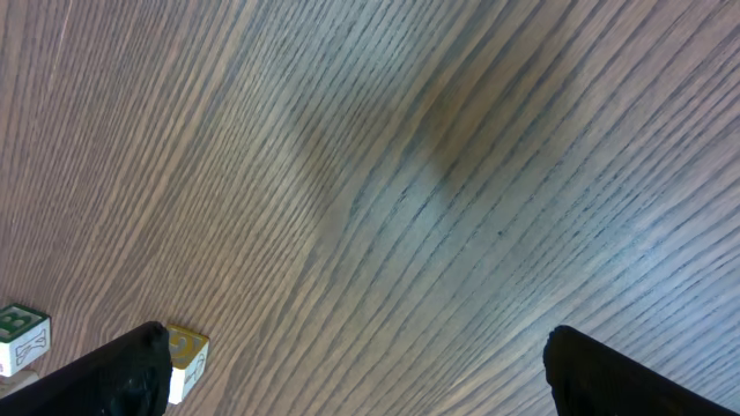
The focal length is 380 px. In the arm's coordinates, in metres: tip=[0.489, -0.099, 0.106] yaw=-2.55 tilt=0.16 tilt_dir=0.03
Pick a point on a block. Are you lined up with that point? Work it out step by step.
Block: pixel (24, 322)
Where the gripper would land: (395, 203)
Offset right in the image ≈ -0.254 m
Offset up in the image ≈ -0.099 m
Image right, in the arm's axes = (cos(yaw), sin(yaw)) = (cos(-2.55), sin(-2.55)) = (-0.830, -0.558)
Image up, in the arm's axes = (-sin(yaw), cos(yaw)) = (0.558, -0.830)
Move = offset right × image right + offset up × image up = -0.254 × (-0.830, -0.558) + (-0.099) × (0.558, -0.830) = (0.156, 0.224) m
New position = tip + move = (0.489, -0.099) + (0.156, 0.224) = (0.645, 0.125) m
Distance to move = √(0.156² + 0.224²) = 0.273 m
Lined up (within 0.02 m)? 0.273 ≥ 0.02, so no
